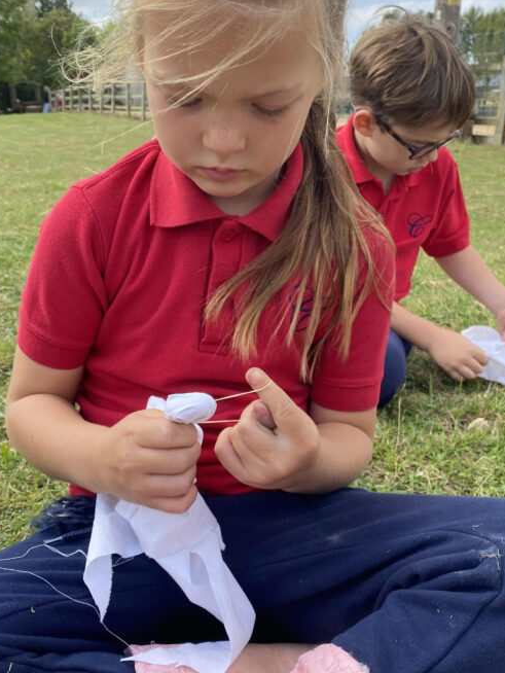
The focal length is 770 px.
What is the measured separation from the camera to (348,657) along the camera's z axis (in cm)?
101

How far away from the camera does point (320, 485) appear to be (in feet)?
4.22

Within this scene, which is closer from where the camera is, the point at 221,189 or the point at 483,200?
the point at 221,189

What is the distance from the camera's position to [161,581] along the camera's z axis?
1.23 metres

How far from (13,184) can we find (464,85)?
223 inches

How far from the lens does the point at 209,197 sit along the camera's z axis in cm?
129

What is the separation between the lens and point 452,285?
11.8 feet

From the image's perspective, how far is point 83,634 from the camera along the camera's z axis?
1.18 m

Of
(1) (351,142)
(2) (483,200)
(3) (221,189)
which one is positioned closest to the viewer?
(3) (221,189)

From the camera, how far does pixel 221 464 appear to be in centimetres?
132

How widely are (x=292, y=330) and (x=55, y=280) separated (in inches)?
15.9

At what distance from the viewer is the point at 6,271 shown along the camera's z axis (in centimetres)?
357

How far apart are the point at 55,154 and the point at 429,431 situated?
9485 millimetres

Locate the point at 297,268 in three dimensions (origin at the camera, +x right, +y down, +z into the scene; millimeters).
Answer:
(76, -115, 1281)

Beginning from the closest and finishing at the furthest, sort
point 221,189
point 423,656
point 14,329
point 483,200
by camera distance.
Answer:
point 423,656 < point 221,189 < point 14,329 < point 483,200

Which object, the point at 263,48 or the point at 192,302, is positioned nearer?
the point at 263,48

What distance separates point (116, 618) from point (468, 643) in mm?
525

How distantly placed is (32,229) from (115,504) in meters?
3.73

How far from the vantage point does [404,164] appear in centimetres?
214

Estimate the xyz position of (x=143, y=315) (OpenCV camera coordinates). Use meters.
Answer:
(-0.18, -0.04, 1.29)

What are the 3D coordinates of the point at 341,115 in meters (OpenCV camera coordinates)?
(0.25, -0.62, 2.14)

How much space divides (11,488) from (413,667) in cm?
106

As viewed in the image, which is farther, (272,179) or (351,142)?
(351,142)
